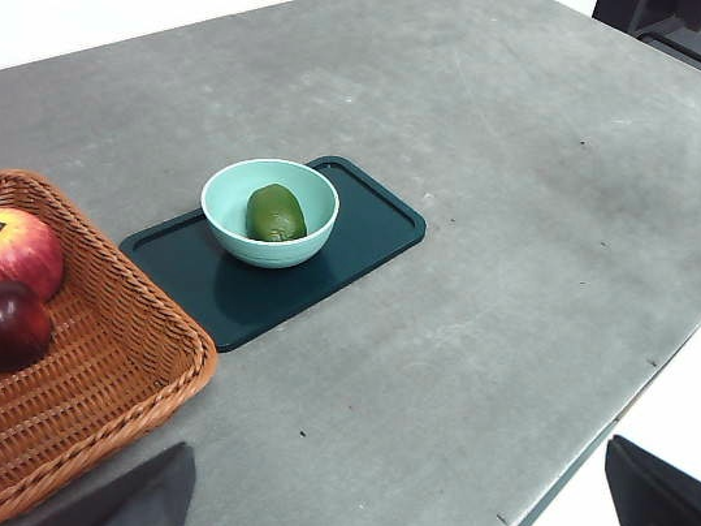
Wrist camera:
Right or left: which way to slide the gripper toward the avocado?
Left.
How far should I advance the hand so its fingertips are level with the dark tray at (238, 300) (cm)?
39.1 cm.
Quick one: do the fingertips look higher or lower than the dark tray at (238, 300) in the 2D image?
Lower.
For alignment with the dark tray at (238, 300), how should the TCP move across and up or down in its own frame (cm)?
14.7 cm to the left; 10.2 cm down.
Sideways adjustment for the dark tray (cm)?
14.7 cm to the left.
